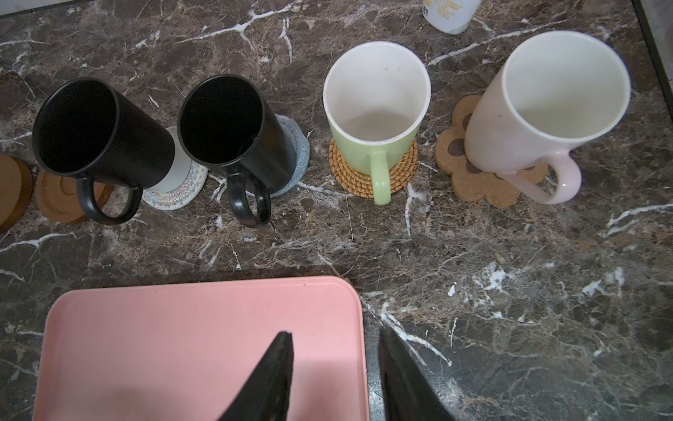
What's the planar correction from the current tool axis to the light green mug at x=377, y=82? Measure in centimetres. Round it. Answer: 4 cm right, 9 cm up
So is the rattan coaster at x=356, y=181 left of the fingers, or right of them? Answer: Right
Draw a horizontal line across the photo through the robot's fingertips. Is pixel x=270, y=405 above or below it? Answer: Below
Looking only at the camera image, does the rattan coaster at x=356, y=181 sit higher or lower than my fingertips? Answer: Higher
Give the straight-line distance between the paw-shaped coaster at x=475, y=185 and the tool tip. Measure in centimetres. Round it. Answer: About 24 cm
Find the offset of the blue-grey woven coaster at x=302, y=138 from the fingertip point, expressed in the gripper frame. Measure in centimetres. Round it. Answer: 4 cm left, 3 cm up, 24 cm forward
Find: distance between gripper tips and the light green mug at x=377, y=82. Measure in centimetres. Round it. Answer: About 21 cm
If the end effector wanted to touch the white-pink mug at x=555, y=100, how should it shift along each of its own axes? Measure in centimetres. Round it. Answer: 19 cm right, 8 cm up, 16 cm forward
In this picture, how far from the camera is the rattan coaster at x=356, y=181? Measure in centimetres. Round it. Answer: About 28 cm
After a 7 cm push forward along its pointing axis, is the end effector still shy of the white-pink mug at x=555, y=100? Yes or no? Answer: Yes
